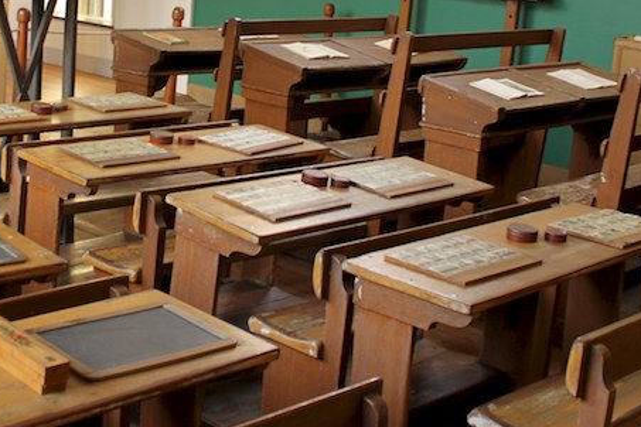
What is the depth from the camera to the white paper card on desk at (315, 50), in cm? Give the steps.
Edge pixels: (281, 45), (349, 57)
Physical size parallel to the image plane ≈ 32.8 cm
Size in pixels = √((349 − 281)² + (57 − 45)²) = 69 px
Focal length ≈ 1230 px
Depth = focal length × physical size / size in pixels = 1230 × 32.8 / 69 = 584.7 cm
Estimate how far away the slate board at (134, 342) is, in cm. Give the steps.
Edge pixels: (34, 333), (235, 342)
Physical size parallel to the image plane ≈ 38.2 cm
Size in pixels = √((235 − 34)² + (342 − 333)²) = 201 px
Depth = focal length × physical size / size in pixels = 1230 × 38.2 / 201 = 233.8 cm
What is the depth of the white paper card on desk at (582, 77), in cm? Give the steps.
Edge pixels: (547, 72), (616, 84)
Physical size parallel to the image plane ≈ 32.4 cm
Size in pixels = √((616 − 547)² + (84 − 72)²) = 70 px
Depth = focal length × physical size / size in pixels = 1230 × 32.4 / 70 = 569.3 cm
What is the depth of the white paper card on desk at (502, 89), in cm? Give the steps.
Edge pixels: (469, 83), (543, 94)
Physical size parallel to the image plane ≈ 30.8 cm
Size in pixels = √((543 − 469)² + (94 − 83)²) = 75 px
Depth = focal length × physical size / size in pixels = 1230 × 30.8 / 75 = 505.1 cm
